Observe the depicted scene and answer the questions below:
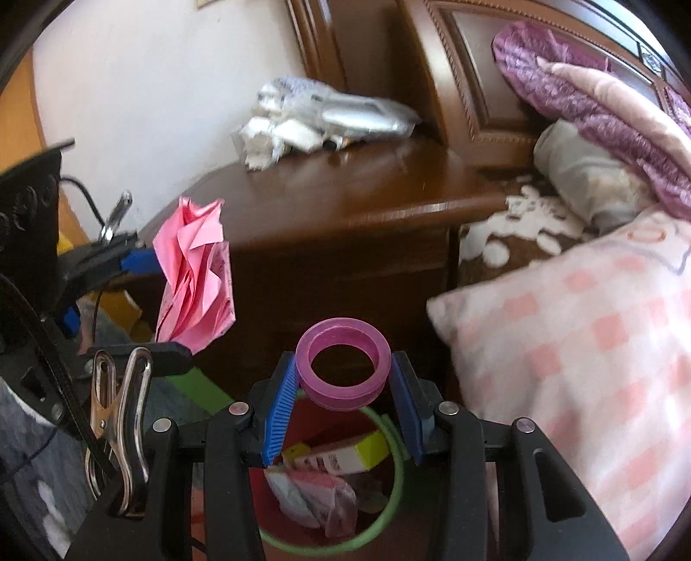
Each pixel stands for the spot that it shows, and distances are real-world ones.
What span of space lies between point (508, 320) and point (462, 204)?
8.7 centimetres

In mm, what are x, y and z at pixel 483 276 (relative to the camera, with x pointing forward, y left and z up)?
(224, -128, 12)

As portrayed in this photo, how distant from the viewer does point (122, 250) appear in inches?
5.11

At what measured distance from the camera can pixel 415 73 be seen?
0.313 meters

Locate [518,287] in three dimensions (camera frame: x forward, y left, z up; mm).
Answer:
(138, -105, 1)

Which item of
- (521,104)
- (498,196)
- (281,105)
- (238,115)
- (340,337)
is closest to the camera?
(340,337)

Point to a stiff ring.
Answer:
[343,367]

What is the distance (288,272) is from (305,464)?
28.4 centimetres

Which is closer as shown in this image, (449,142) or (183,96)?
(449,142)

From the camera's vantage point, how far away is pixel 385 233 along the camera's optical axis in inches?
6.92

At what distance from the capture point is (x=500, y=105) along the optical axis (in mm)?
252

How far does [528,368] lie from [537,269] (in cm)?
6.8

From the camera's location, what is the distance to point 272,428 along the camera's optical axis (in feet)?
0.228

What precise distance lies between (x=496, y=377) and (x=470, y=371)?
0.020 metres

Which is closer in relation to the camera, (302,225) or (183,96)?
(302,225)

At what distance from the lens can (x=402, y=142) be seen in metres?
0.315

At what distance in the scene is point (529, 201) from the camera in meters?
0.264

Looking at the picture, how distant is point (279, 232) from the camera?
186mm
